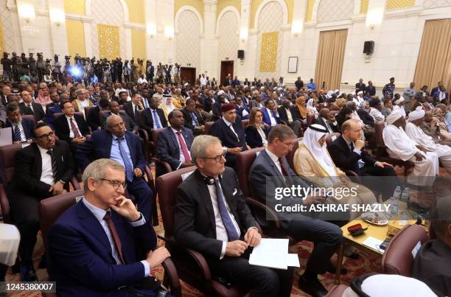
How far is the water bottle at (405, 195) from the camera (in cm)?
268.9
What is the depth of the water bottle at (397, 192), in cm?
277.9
